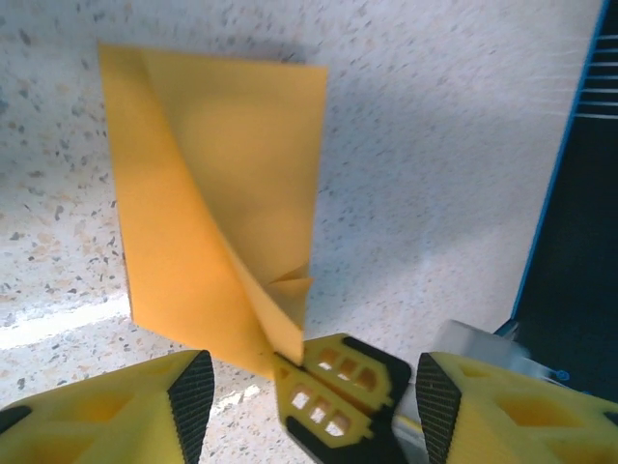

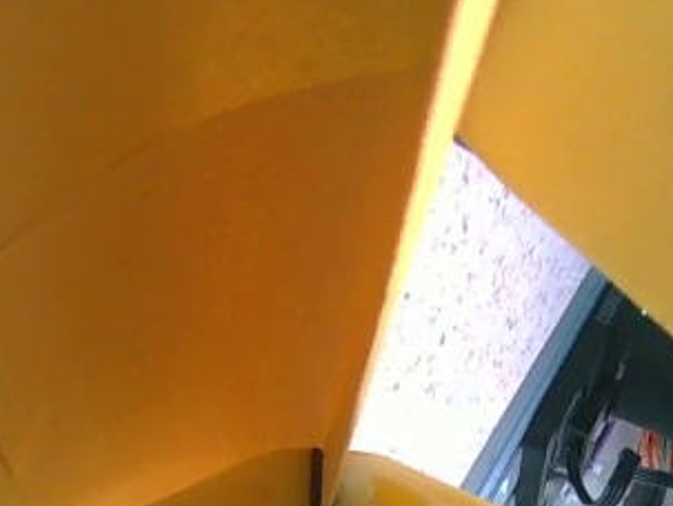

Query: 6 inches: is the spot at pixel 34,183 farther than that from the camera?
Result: No.
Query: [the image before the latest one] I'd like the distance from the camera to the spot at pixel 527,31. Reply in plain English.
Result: Roughly 13.9 inches from the viewpoint.
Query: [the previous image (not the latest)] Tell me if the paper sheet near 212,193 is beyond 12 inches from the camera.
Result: No.
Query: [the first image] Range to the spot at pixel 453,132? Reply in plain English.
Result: It's 12.0 inches away.
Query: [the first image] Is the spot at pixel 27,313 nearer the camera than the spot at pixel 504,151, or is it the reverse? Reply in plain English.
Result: The spot at pixel 27,313 is closer to the camera.
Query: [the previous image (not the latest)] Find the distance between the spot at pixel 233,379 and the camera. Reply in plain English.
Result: Around 8.0 inches.
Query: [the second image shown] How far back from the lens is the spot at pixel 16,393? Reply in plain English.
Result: 3.2 inches or so.
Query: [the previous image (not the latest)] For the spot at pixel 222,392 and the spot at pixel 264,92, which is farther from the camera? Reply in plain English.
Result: The spot at pixel 222,392 is further.
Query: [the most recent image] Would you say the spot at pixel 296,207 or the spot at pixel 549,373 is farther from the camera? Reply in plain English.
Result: I think the spot at pixel 549,373.
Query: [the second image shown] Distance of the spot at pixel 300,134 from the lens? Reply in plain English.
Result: Close to 2.6 inches.
